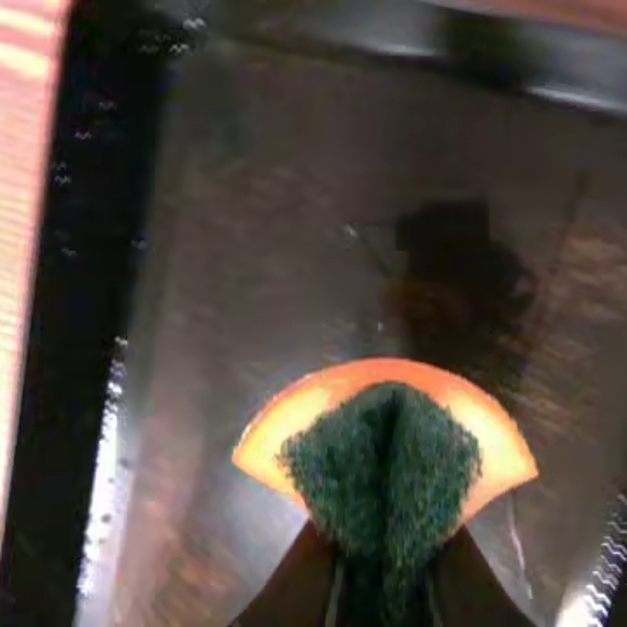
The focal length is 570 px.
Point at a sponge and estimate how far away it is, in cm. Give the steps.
Pixel: (384, 464)
Edges: (326, 535), (480, 470)
Size in pixels = sqrt((480 - 326)^2 + (535 - 470)^2) = 167 px
Actual size: about 2.2 cm
Distance from the camera = focal length * actual size / size in pixels = 570 * 2.2 / 167 = 7.5 cm
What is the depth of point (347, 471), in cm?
7.4
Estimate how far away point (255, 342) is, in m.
0.182
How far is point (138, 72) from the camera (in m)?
0.158
